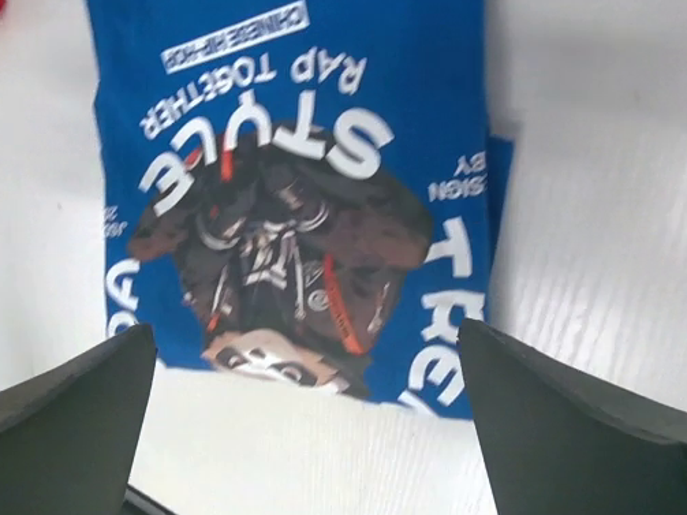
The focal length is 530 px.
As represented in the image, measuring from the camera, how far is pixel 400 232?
26.0cm

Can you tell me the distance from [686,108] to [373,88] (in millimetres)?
128

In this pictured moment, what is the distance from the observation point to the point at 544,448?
9.9cm

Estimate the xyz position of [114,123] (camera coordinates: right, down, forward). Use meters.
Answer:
(-0.148, -0.086, 0.333)

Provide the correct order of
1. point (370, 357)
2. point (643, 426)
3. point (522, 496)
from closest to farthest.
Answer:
1. point (643, 426)
2. point (522, 496)
3. point (370, 357)

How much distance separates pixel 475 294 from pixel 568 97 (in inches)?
3.75

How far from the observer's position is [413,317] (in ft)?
0.882

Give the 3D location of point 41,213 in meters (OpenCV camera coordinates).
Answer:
(-0.255, -0.037, 0.432)

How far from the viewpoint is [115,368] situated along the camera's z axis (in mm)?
116

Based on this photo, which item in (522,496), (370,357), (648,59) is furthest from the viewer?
(370,357)

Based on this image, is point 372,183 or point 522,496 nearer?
point 522,496

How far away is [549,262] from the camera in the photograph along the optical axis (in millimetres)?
256

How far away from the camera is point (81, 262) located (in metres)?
0.423

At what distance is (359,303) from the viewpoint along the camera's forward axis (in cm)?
27.7

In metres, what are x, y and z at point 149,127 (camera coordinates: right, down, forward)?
(-0.119, -0.080, 0.320)

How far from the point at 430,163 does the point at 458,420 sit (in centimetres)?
14.5

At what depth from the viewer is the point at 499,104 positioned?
250mm

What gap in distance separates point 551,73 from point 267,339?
0.196m

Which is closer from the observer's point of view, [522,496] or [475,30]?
[522,496]

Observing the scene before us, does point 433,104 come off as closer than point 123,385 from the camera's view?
No

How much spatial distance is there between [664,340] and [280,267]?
0.186 metres

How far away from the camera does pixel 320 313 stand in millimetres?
287

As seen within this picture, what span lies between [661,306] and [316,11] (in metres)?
0.209
